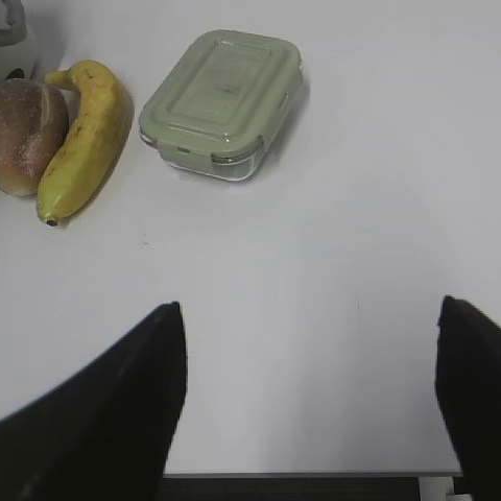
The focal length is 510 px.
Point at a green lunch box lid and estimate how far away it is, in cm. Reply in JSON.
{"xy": [221, 104], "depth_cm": 40.1}
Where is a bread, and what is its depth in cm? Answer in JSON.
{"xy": [24, 124], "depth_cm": 40.8}
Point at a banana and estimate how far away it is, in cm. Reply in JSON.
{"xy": [75, 172], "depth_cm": 40.5}
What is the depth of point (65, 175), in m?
0.402
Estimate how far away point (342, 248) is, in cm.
39.1
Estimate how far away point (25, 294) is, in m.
0.383
